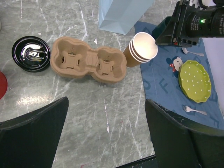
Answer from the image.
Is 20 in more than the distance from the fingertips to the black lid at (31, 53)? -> yes
